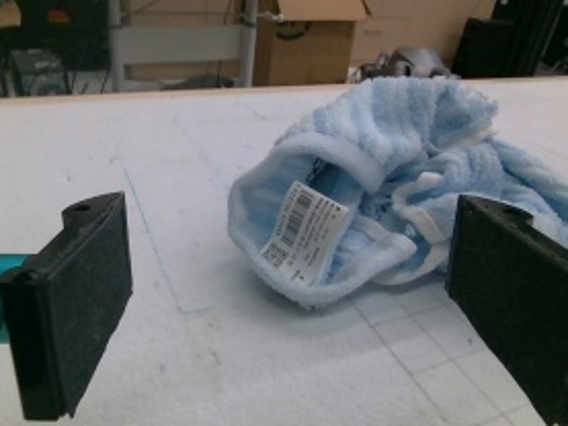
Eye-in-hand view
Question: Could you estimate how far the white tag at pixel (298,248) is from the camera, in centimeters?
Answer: 18.1 cm

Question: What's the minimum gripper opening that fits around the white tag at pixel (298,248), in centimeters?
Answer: 2.4 cm

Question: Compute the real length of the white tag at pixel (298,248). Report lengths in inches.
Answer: 1.4 in

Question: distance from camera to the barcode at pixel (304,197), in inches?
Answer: 7.0 in

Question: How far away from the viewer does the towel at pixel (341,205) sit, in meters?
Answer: 0.172 m

